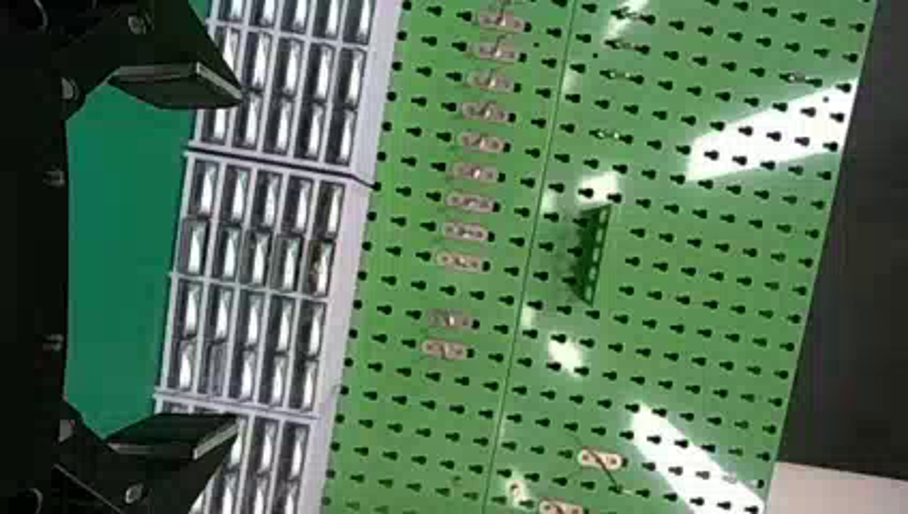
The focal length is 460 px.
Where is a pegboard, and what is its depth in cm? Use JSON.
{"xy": [609, 155], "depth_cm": 76.7}
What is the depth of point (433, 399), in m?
0.79
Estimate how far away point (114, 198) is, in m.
0.50
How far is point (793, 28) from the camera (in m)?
0.76
